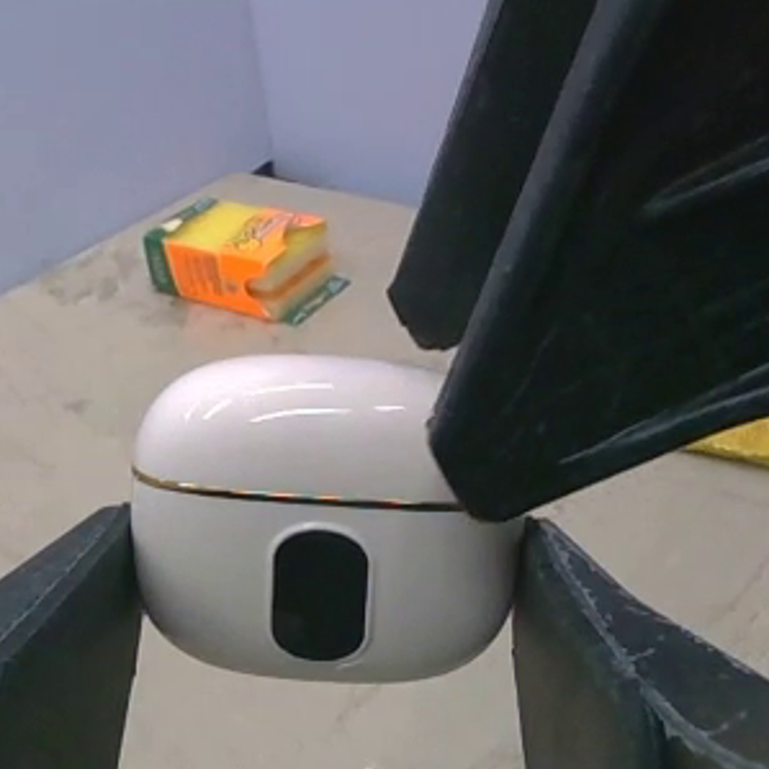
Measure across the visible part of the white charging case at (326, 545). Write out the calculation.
Real size ≈ 4.2 cm
Edges: (326, 358), (326, 680)
Size in the image = 680 − 358 = 322 px
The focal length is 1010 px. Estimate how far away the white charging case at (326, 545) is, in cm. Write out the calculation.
Distance from the camera = focal length × real size / size in the image = 1010 × 4.2 / 322 = 13.2 cm
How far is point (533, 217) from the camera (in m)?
0.095
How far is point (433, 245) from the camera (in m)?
0.163
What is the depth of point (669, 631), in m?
0.102
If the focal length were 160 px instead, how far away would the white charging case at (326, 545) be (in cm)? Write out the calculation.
Distance from the camera = focal length × real size / size in the image = 160 × 4.2 / 322 = 2.1 cm
